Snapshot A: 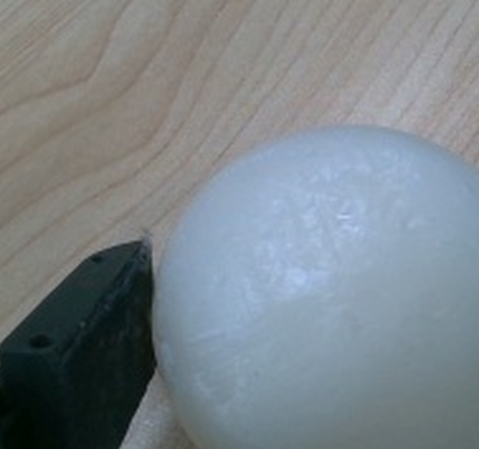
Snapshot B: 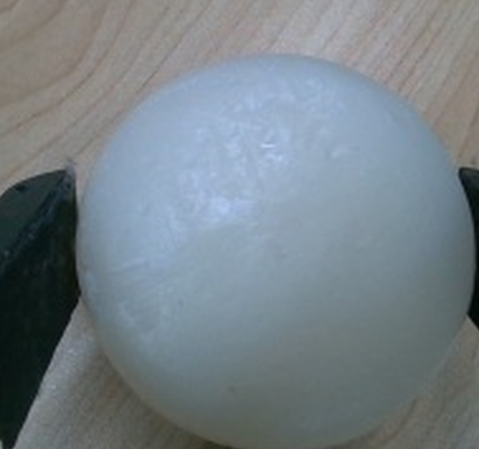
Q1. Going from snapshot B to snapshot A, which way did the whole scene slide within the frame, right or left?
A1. right

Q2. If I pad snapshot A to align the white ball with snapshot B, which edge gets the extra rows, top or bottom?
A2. bottom

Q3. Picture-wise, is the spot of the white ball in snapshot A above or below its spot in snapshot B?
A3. below

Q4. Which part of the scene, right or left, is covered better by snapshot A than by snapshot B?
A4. left

